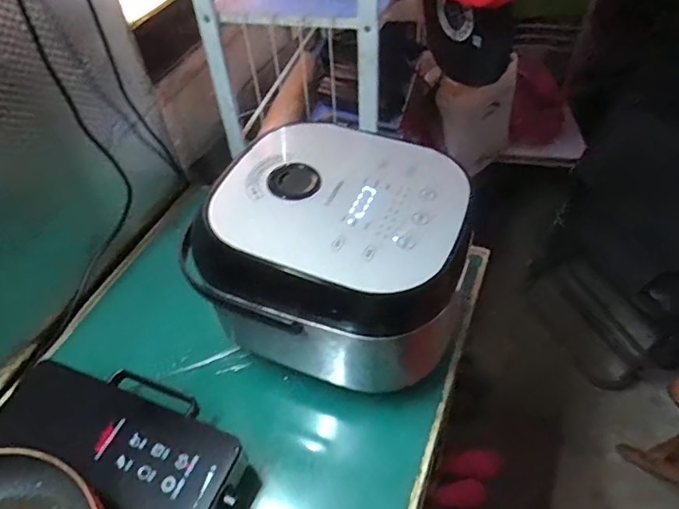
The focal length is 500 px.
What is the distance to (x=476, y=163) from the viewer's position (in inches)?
69.80

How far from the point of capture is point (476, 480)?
1.444m

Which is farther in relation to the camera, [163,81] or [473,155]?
[473,155]

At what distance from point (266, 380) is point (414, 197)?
345 millimetres

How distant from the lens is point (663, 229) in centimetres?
161.9

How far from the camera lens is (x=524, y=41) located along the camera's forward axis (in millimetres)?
1933

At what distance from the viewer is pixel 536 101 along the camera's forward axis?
1706 mm

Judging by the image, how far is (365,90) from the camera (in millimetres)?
826

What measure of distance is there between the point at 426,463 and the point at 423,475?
0.048 ft

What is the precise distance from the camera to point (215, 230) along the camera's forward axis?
545mm

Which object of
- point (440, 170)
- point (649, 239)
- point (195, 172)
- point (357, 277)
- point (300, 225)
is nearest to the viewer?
point (357, 277)

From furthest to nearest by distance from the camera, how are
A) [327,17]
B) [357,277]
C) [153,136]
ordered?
1. [153,136]
2. [327,17]
3. [357,277]

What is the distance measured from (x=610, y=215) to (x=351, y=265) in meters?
1.551

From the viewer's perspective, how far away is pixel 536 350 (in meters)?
1.805

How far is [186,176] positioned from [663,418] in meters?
1.515

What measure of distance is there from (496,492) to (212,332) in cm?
107.6

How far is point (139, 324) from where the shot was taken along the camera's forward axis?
80.3cm

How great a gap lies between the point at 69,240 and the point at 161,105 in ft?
0.984

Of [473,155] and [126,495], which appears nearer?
[126,495]

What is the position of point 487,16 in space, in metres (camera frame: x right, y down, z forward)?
(0.267, -0.429, 0.908)

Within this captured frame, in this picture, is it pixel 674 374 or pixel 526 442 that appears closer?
pixel 674 374

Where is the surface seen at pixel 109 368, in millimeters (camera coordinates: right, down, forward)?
(-332, 165, 727)

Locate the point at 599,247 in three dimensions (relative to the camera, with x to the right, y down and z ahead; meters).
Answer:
(0.937, -0.024, 1.817)
